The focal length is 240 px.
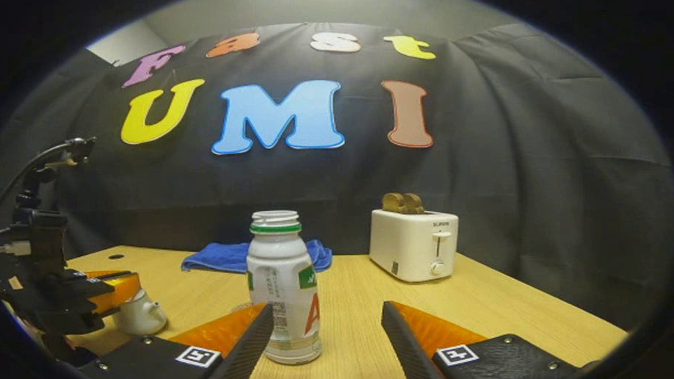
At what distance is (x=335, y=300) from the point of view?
1.039 ft

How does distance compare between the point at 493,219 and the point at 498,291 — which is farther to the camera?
the point at 493,219

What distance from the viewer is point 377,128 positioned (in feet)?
2.066

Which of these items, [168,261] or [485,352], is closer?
[485,352]

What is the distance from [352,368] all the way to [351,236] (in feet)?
1.478

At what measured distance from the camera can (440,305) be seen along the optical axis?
29.0cm

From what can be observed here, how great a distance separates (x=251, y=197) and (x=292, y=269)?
1.555ft

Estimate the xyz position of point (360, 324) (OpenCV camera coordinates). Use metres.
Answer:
(0.031, 0.176, 0.242)

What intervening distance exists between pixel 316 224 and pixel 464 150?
1.620ft

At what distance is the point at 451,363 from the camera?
55 millimetres

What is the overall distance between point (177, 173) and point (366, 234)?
56.2 centimetres

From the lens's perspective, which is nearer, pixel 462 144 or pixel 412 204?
pixel 412 204

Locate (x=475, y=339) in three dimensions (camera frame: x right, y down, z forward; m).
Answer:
(0.066, 0.071, 0.075)

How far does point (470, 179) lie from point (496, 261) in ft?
1.032

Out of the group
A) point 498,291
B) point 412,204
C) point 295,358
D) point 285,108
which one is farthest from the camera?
point 285,108

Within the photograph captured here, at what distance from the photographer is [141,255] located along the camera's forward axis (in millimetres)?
477

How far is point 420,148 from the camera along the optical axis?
634mm

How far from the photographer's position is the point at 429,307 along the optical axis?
11.17 inches

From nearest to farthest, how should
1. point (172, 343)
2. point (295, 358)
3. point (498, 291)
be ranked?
point (172, 343) < point (295, 358) < point (498, 291)

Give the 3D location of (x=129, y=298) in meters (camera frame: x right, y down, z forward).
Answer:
(-0.214, 0.111, 0.153)

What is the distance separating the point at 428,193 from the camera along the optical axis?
0.626 metres

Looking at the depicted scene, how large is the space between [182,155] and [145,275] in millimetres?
393

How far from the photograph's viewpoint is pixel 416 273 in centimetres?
37.9
